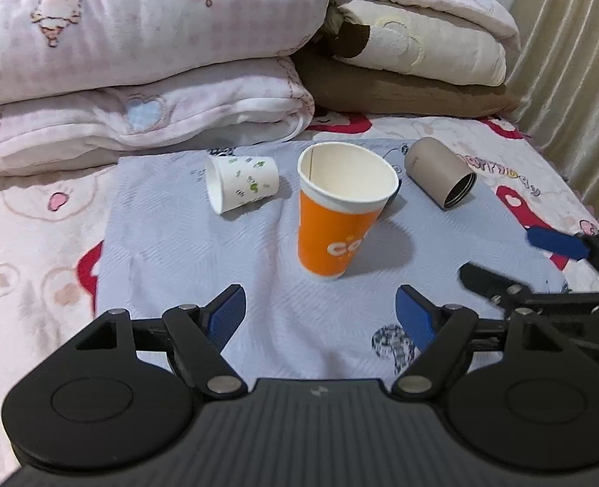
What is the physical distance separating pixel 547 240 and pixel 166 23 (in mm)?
478

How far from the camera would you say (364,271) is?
38.5 cm

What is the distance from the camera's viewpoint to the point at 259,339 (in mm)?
306

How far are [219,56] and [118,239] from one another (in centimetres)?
29.1

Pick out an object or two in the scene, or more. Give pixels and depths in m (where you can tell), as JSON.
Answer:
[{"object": "curtain", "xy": [595, 76]}, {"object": "orange cup", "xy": [339, 225], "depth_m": 0.285}, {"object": "stacked quilts", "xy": [139, 76], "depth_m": 0.385}, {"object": "brown tube", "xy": [439, 172], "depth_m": 0.444}, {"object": "grey cloth", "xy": [191, 259], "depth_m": 0.362}, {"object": "bed", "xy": [31, 225]}]

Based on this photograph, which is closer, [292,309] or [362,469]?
[362,469]

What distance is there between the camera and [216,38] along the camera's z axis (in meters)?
0.37

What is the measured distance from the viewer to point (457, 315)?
0.09m

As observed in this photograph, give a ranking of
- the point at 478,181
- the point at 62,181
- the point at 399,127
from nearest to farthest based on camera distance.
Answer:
the point at 62,181, the point at 478,181, the point at 399,127

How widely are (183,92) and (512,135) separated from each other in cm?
86.0

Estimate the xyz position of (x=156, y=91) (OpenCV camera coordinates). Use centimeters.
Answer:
(-22.1, -22.4, 41.8)

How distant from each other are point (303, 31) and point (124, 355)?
1.637ft

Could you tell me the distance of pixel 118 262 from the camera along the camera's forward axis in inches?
13.55

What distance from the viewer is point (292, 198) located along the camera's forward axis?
44.6cm

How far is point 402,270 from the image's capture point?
0.39 meters

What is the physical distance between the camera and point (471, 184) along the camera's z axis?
1.534 ft

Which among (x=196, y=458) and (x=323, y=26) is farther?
(x=323, y=26)

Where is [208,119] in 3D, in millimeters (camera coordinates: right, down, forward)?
(-138, -182, 447)
